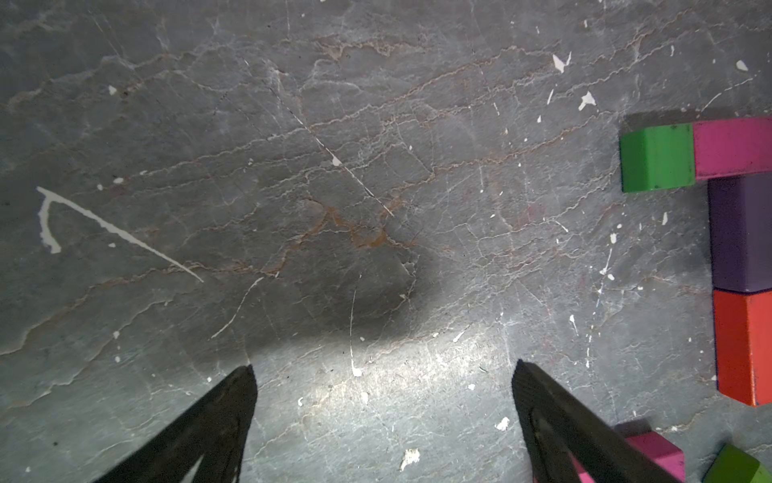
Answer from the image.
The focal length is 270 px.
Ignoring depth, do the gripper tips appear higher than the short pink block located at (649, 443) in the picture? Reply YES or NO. YES.
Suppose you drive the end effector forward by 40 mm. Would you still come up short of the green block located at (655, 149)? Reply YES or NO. YES.
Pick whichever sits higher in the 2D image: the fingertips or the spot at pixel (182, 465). The fingertips.
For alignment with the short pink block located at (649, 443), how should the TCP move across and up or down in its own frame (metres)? Right by 0.148 m, then down by 0.080 m.
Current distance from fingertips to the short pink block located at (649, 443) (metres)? About 0.170 m.
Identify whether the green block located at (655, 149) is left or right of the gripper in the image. Right.
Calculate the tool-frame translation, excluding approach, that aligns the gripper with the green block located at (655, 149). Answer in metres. Right by 0.138 m, then up by 0.060 m.
